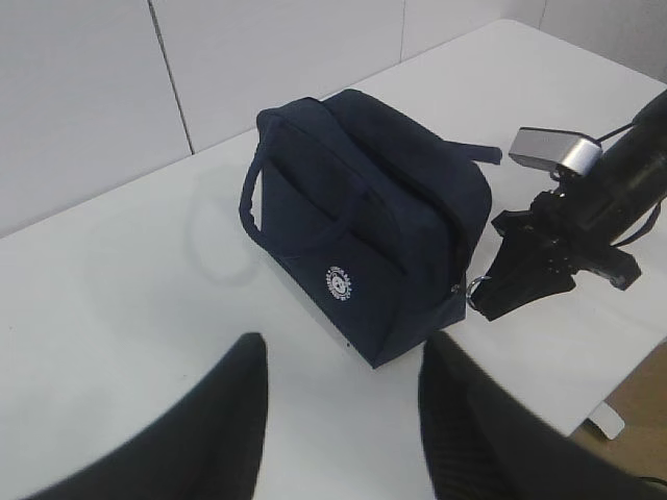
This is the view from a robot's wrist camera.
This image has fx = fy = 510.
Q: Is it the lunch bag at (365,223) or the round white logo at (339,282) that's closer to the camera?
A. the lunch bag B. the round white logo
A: A
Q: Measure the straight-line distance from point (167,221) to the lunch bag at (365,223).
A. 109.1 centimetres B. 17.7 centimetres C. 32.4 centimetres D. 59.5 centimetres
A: C
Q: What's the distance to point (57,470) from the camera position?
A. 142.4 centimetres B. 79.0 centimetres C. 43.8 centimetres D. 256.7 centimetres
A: C
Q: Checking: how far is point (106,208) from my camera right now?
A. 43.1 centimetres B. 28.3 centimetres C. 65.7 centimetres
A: C
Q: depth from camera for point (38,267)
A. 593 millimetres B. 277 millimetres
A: A
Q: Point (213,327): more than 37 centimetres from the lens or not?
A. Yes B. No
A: A
